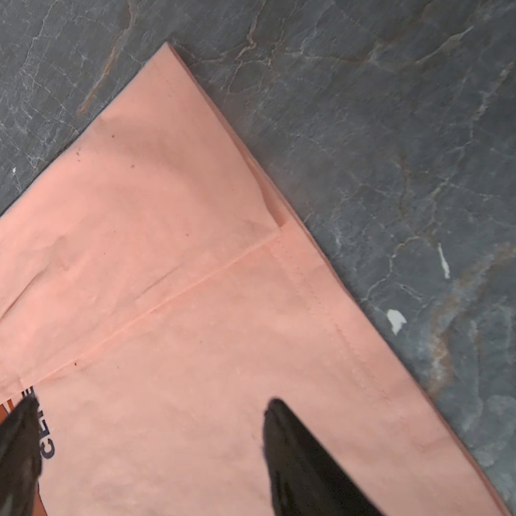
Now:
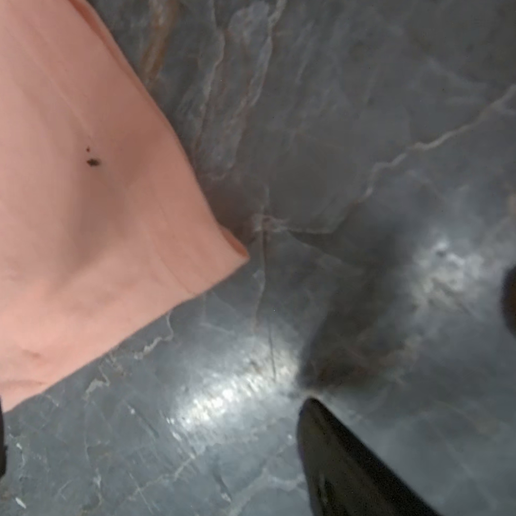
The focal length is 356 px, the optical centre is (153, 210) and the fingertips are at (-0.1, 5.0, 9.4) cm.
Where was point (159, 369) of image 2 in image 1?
out of view
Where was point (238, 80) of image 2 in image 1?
[490, 431]
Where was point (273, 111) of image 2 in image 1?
[515, 459]
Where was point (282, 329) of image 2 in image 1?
out of view
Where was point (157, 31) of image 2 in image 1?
[435, 381]
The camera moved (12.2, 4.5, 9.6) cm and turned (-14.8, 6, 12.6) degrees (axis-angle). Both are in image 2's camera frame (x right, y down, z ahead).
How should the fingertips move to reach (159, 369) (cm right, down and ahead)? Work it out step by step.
In image 1: out of view, so can't triangulate
Depth ≈ 12.1 cm
Right of the camera ≈ 0.2 cm
Down from the camera ≈ 5.1 cm
From the fingertips = (right, down, depth) - fingertips = (0.2, 5.1, 12.1) - (-0.1, 5.0, 9.4) = (0.3, 0.1, 2.7) cm
Would the fingertips close on that exact spot? no
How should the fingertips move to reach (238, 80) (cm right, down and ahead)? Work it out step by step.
In image 1: (490, 431)
Lens distortion: small
With the camera's turn undone = (490, 431) rotated by (14.8, -6, -12.6) degrees = (425, 248)
Disparity in x = 425 - 238 = 187 px
Pixels from centre = 425 - 153 = 272 px
Depth = (focal length * move right - pixels from centre * move ahead) / disparity = (356 * 12.2 - 272 * 9.6) / 187 = (4343.2 - 2611.2) / 187 = 1732 / 187 = 9.3 cm
Right of the camera ≈ 2.2 cm
Down from the camera ≈ -3.2 cm
From the fingertips = (right, down, depth) - fingertips = (2.2, -3.2, 9.3) - (-0.1, 5.0, 9.4) = (2.3, -8.2, -0.1) cm
Would the fingertips close on that exact spot? no
